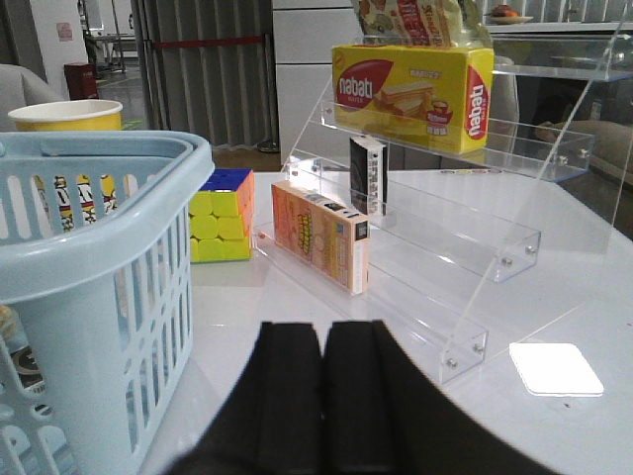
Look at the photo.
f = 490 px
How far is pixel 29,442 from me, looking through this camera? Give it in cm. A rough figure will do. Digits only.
26
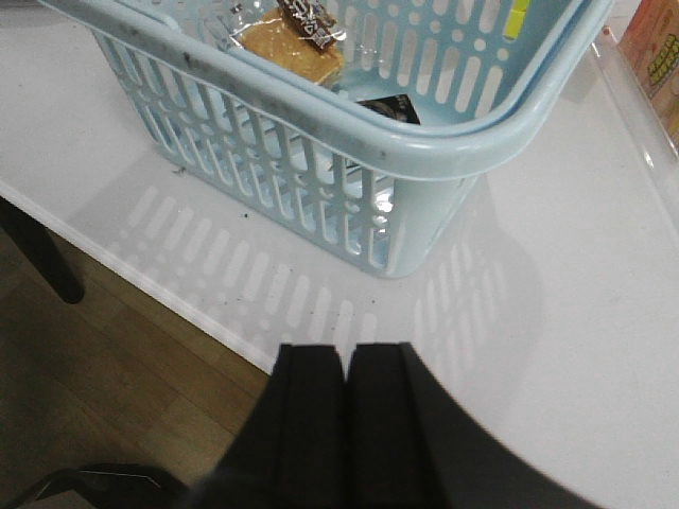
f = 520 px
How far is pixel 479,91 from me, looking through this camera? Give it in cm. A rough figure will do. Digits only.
43
